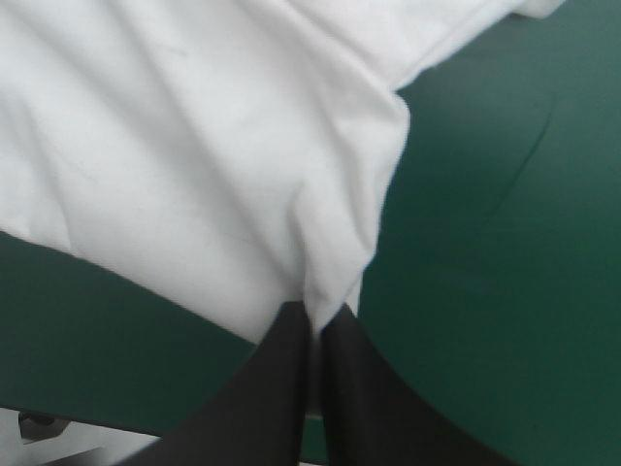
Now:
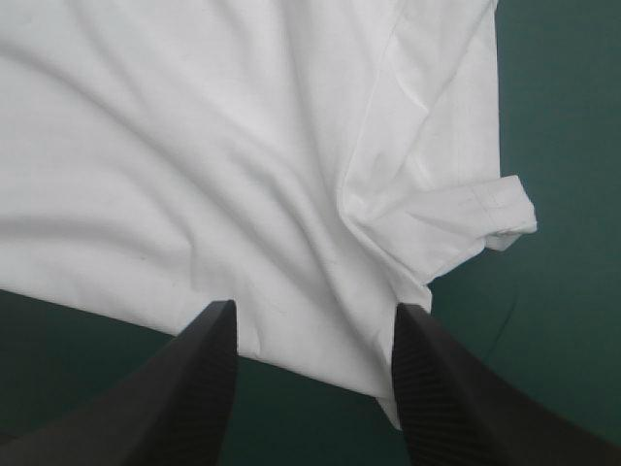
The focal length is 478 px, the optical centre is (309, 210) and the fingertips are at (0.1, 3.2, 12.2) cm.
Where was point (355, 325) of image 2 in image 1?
[241, 194]
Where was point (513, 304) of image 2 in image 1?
[546, 124]
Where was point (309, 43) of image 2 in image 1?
out of view
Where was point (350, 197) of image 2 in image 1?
out of view
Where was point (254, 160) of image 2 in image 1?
out of view
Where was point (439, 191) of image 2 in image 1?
out of view
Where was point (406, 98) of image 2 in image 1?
out of view
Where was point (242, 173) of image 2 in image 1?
out of view
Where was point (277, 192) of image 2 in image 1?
out of view
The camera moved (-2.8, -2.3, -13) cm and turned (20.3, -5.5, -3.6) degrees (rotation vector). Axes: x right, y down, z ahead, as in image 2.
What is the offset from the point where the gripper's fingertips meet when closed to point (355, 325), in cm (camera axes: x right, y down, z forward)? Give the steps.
In image 1: (241, 194)
Lens distortion: small
Corrected for the turn = (241, 194) rotated by (-20.3, 5.5, 3.6) degrees = (281, 365)
Shift in x = 281 − 355 = -74 px
Pixels from centre = 281 − 309 = -28 px
Depth = (focal length × move right − pixels from centre × move ahead) / shift = (478 × (-2.8) − (-28) × (-13)) / (-74) = (-1338.4 − 364) / (-74) = -1702.4 / (-74) = 23.0 cm
Right of the camera = (x − centre x) × depth / focal length = (355 − 309) × 23.0 / 478 = 2.2 cm
Down from the camera = (y − centre y) × depth / focal length = (325 − 210) × 23.0 / 478 = 5.5 cm
From the fingertips = (right, down, depth) − fingertips = (2.2, 5.5, 23.0) − (0.1, 3.2, 12.2) = (2.1, 2.3, 10.8) cm
Between the fingers? no
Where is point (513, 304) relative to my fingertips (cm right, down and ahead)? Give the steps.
In image 1: (546, 124)
Lens distortion: small
Corrected for the turn = (546, 124) rotated by (-20.3, 5.5, 3.6) degrees = (608, 313)
Shift in x = 608 − 513 = 95 px
Pixels from centre = 608 − 309 = 299 px
Depth = (focal length × move right − pixels from centre × move ahead) / shift = (478 × (-2.8) − 299 × (-13)) / 95 = (-1338.4 − (-3887)) / 95 = 2548.6 / 95 = 26.8 cm
Right of the camera ≈ 11.3 cm
Down from the camera ≈ 5.2 cm
From the fingertips = (right, down, depth) − fingertips = (11.3, 5.2, 26.8) − (0.1, 3.2, 12.2) = (11.2, 2.0, 14.6) cm
Between the fingers? no
